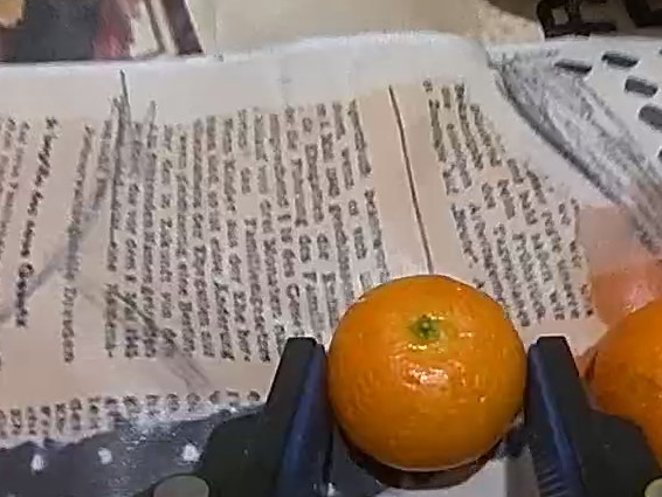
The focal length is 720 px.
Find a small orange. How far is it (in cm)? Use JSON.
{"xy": [425, 385], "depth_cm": 11.5}
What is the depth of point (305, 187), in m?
0.163
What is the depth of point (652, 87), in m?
0.190
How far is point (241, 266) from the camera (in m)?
0.150
